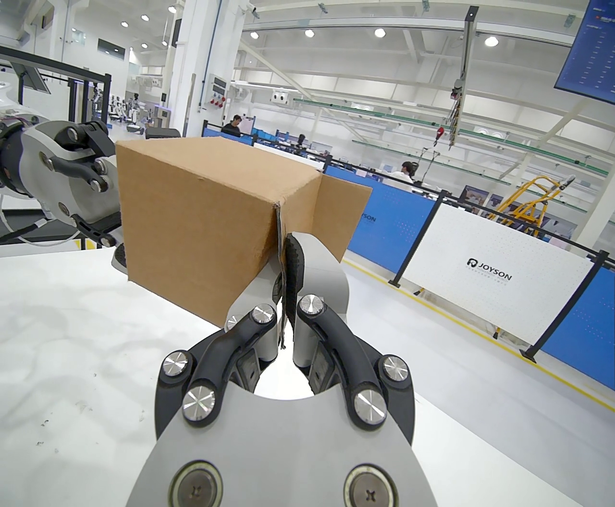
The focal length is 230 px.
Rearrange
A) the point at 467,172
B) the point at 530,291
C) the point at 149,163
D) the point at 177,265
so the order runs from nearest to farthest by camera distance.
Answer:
1. the point at 149,163
2. the point at 177,265
3. the point at 530,291
4. the point at 467,172

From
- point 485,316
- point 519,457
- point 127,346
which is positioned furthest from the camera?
point 485,316

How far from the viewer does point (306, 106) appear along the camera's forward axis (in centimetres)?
549.6

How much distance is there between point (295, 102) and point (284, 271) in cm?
637.7

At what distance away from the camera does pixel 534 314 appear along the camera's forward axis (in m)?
2.01

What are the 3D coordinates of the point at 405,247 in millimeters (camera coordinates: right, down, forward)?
(1219, 20, 2561)

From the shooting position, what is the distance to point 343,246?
20.4 cm

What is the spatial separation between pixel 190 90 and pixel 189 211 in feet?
14.36

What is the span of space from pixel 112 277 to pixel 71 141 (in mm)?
363

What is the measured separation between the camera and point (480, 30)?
2638mm

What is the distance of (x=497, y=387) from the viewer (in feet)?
4.93

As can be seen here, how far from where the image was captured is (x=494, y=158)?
14.508 ft

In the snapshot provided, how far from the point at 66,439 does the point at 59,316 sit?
18.7 centimetres

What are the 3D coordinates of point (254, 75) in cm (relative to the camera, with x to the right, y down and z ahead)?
(-93.7, -405.5, 556.5)

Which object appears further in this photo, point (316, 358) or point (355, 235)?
point (355, 235)

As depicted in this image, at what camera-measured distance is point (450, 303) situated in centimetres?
254.6

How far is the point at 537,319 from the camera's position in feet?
6.55

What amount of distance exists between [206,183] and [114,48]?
7.24 m

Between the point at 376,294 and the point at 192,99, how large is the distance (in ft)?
12.57

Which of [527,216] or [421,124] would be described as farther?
[421,124]

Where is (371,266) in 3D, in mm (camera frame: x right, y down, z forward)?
(943, 266, 2893)

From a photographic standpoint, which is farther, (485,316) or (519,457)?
(485,316)

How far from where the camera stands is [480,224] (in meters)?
2.17
